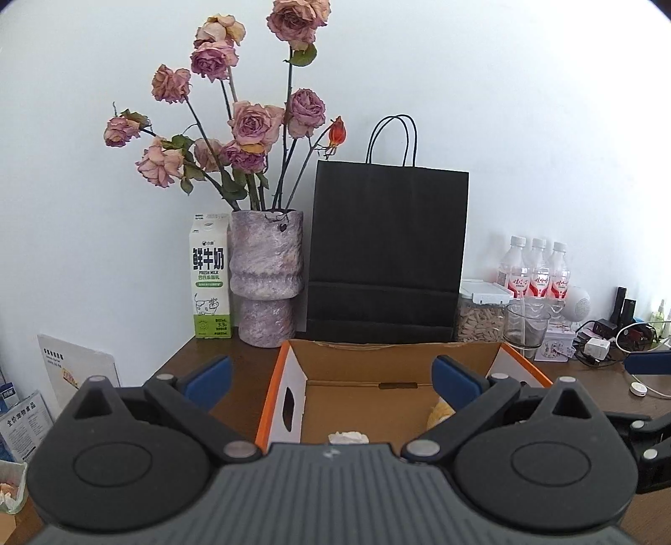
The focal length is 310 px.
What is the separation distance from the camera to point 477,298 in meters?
0.50

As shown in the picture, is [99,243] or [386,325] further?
[99,243]

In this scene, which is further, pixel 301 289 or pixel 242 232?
pixel 301 289

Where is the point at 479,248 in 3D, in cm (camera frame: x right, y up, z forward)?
(30.9, 6.8, 60.7)

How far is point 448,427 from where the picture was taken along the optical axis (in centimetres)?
6.7

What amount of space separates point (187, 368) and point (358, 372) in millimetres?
272

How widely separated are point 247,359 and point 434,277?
0.34 m

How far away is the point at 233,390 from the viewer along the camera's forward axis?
16.38 inches

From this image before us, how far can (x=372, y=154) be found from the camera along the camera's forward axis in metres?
0.57

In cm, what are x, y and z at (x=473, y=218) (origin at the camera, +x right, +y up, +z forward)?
(29.1, 12.9, 59.4)

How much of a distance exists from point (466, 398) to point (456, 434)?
4.5 centimetres

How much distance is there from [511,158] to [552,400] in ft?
2.15

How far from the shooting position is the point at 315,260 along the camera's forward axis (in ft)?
1.70

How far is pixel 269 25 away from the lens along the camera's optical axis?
0.887 ft

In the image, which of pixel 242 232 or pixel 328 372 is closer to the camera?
pixel 328 372

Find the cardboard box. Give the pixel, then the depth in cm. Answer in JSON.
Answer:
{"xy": [377, 356], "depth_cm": 43.1}

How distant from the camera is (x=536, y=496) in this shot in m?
0.04

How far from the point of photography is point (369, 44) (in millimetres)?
520
